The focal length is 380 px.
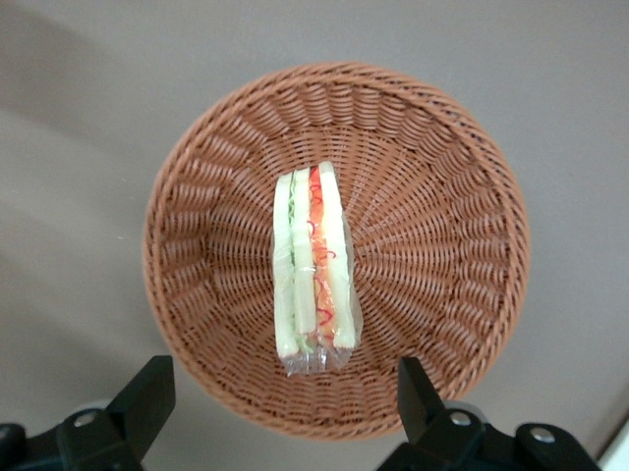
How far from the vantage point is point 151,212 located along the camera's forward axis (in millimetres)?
289

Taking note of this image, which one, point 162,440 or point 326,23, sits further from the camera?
point 162,440

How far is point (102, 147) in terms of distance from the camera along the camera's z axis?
33.8cm

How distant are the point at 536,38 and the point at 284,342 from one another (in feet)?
1.030

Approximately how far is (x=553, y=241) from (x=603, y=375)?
0.136 m

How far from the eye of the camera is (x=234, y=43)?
1.053 ft

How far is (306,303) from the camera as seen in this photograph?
0.228m

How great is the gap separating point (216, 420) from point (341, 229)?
0.799 ft

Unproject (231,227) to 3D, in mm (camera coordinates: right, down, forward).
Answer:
(-74, -12, 331)

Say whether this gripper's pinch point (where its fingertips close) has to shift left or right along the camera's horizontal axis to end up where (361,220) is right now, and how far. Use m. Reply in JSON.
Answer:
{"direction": "right", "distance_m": 0.049}

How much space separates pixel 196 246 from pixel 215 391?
4.74 inches

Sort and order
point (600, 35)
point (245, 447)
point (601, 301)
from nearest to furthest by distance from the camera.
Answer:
1. point (600, 35)
2. point (601, 301)
3. point (245, 447)

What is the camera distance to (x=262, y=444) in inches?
14.68

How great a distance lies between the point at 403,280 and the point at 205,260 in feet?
0.569

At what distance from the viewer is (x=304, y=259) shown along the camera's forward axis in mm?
246

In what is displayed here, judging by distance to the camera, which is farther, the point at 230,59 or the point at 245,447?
the point at 245,447

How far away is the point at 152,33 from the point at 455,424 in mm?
362

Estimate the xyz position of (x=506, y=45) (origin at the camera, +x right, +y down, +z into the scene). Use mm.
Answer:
(157, -161, 313)

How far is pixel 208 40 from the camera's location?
0.321m

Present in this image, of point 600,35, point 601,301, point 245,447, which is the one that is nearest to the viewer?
point 600,35

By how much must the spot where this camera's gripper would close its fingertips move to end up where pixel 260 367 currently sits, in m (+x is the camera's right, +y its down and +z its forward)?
(-0.038, 0.060, 0.174)

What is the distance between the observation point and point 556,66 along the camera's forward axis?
1.029 ft

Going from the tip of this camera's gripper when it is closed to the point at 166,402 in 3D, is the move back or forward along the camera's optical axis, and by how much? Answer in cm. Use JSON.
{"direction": "back", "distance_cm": 2.2}

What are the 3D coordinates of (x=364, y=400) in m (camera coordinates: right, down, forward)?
(0.040, 0.136, 0.322)

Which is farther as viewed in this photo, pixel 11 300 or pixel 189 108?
pixel 11 300

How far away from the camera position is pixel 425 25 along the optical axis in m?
0.313

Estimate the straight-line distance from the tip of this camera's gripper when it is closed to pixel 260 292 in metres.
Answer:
0.177
